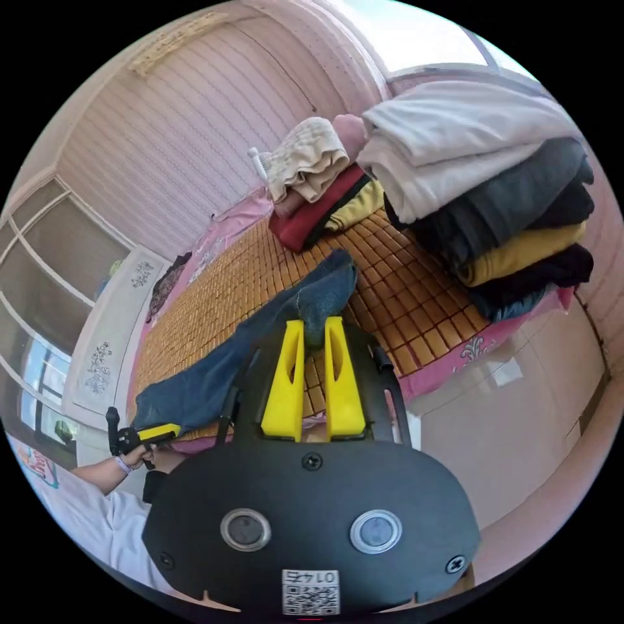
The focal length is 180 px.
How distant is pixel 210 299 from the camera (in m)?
0.639

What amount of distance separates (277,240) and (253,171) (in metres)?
1.477

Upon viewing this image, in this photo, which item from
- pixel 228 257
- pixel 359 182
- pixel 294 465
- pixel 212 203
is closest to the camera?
pixel 294 465

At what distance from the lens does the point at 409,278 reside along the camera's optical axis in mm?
272

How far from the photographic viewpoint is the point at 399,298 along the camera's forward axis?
0.267 m

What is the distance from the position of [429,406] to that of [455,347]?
0.532 metres

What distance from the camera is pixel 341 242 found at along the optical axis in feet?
1.302

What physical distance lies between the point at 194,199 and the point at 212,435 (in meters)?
2.054

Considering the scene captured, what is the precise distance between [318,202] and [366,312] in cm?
28.3

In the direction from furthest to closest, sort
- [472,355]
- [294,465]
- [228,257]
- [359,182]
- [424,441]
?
1. [228,257]
2. [424,441]
3. [359,182]
4. [472,355]
5. [294,465]

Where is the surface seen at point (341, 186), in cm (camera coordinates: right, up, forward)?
(6.7, 31.0, 36.5)

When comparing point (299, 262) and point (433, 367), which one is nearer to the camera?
point (433, 367)

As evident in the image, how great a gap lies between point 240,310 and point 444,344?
1.527ft

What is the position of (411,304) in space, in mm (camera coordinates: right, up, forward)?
(149, 20, 253)

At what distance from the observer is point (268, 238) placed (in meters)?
0.616

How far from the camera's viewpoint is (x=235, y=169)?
1.306m

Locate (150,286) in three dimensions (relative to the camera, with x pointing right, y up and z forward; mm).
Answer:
(-1660, 318, 1402)

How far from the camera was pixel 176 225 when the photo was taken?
1.507m

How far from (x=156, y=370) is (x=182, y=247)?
66.95 inches

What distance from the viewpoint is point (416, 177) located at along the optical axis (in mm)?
95

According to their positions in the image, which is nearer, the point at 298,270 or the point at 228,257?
the point at 298,270

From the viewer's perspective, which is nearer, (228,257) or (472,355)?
(472,355)

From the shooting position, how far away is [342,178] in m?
0.351
